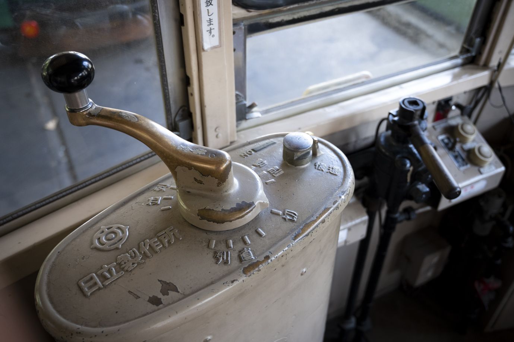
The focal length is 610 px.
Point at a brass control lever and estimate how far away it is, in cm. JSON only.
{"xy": [184, 159], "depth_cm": 71.3}
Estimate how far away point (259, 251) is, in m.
0.719
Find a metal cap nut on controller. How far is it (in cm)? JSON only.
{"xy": [298, 148], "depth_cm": 80.3}
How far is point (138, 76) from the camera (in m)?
0.893
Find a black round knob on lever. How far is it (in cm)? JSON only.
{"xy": [69, 77], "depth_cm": 64.4}
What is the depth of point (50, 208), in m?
0.874
